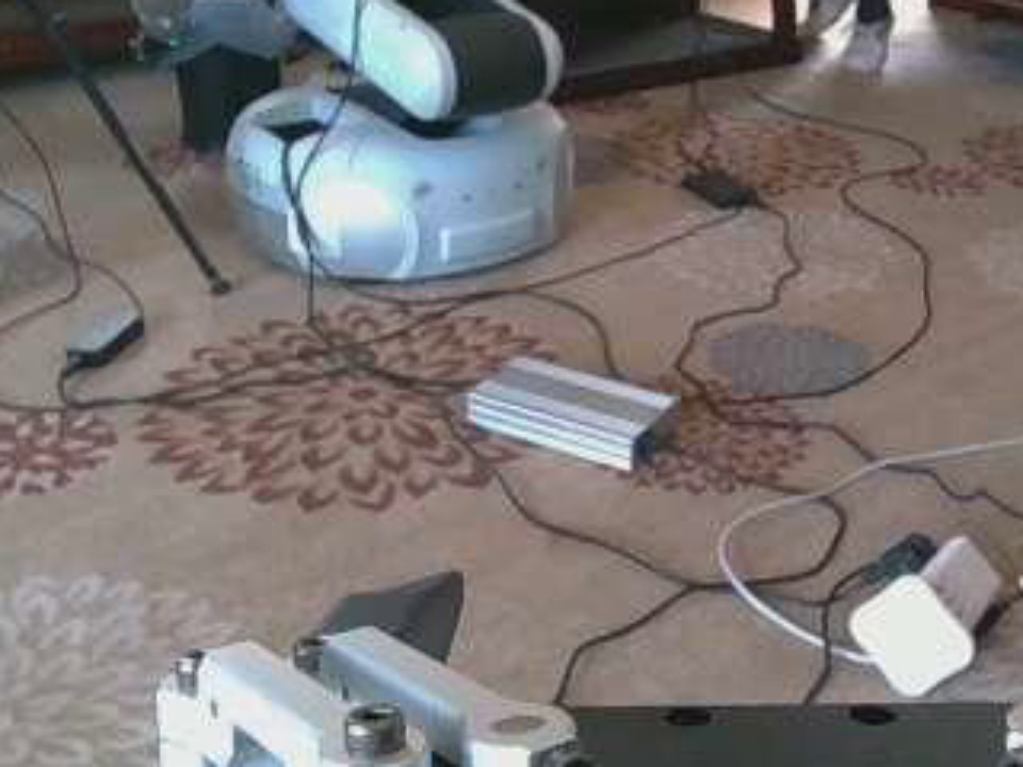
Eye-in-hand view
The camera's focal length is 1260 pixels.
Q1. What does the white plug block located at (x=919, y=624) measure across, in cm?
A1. ~10.5 cm.

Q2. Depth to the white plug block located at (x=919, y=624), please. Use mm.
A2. ~1214 mm.

